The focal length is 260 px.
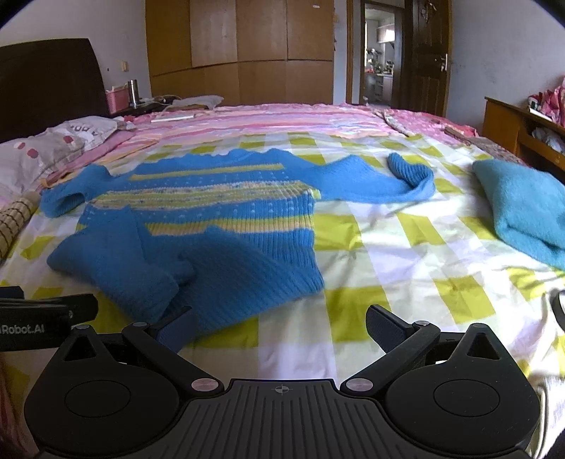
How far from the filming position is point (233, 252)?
0.224m

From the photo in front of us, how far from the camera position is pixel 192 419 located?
0.043m

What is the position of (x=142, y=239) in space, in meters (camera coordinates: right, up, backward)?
(-0.167, 0.005, -0.282)

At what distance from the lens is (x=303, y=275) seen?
0.709 feet

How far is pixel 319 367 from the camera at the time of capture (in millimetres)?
170

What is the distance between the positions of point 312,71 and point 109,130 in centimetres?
193.2

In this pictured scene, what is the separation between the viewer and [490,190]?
13.44 inches

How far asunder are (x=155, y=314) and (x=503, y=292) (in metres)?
0.330

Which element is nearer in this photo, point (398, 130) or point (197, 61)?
point (398, 130)

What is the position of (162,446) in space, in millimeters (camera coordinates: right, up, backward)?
(-23, -38, -34)

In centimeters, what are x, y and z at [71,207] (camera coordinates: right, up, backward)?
(-38.0, 6.6, -35.7)

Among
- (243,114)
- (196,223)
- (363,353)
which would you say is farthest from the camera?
(243,114)

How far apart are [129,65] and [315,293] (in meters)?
2.407

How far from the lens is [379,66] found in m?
5.090

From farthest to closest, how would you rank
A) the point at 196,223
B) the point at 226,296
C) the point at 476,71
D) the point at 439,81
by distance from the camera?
the point at 439,81 > the point at 476,71 > the point at 196,223 > the point at 226,296

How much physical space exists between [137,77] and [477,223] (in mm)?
2534

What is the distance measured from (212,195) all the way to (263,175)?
8.8 centimetres

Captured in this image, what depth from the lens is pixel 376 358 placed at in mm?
172

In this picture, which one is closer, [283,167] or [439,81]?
[283,167]

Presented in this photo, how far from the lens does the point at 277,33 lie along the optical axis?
177.4 centimetres

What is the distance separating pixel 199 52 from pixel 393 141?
7.093 feet

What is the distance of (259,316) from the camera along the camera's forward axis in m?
0.206

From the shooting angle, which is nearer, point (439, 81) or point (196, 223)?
point (196, 223)
